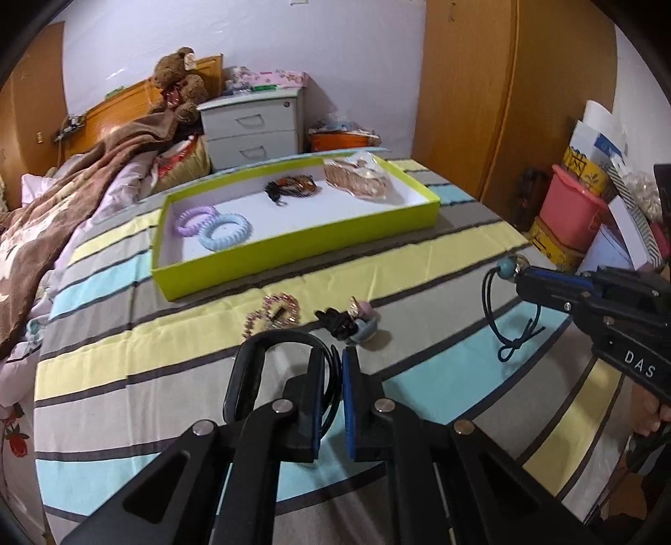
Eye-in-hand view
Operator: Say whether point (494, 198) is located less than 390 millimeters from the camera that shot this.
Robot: No
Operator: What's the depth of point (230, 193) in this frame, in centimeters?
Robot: About 28.6 centimeters
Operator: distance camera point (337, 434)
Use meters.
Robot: About 0.127 meters
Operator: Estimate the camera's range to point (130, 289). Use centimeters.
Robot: About 19.2 centimeters
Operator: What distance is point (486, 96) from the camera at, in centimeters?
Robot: About 51.1 centimeters
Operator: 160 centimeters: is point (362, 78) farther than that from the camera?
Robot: No
